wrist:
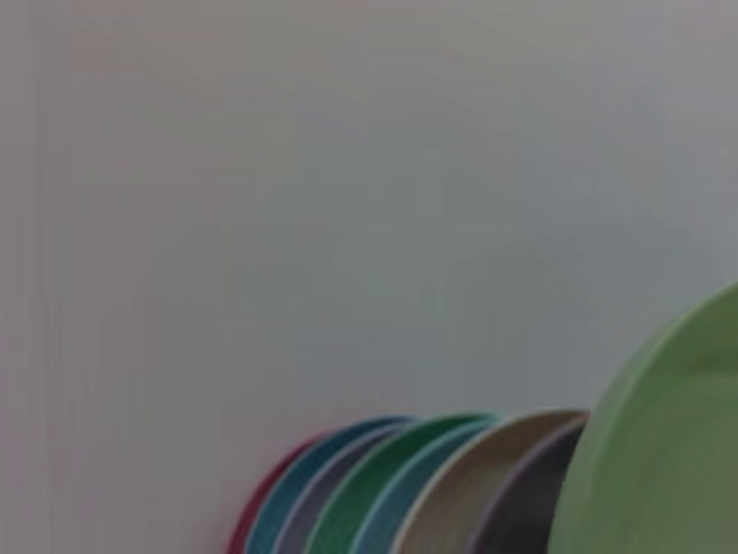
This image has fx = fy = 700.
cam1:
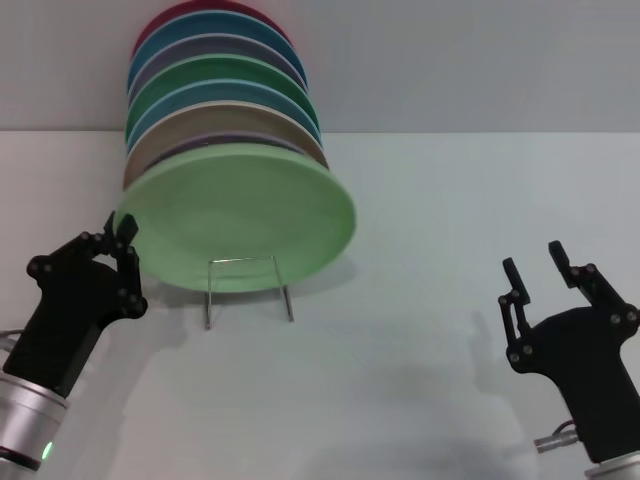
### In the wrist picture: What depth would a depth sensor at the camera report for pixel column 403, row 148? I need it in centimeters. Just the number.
46.2

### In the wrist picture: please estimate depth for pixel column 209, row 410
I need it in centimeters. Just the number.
41.3

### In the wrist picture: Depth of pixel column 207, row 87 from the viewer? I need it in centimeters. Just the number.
44.4

